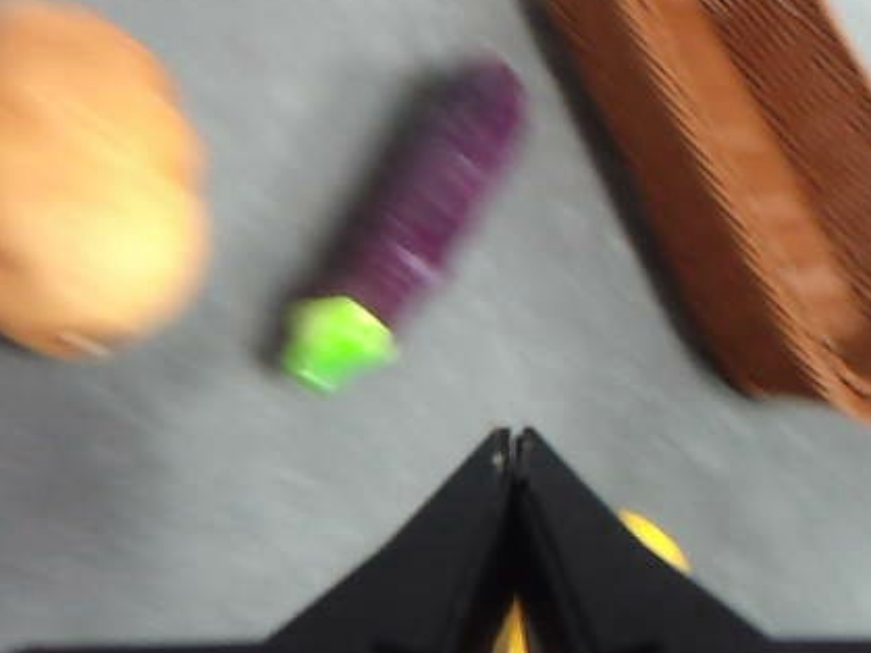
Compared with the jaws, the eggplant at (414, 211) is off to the left.
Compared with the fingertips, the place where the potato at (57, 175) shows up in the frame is higher.
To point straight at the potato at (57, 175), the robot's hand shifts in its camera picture up.
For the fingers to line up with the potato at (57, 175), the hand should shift 109 millimeters to the left.
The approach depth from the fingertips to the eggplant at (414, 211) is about 185 millimeters.
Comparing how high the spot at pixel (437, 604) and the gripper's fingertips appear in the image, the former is lower.
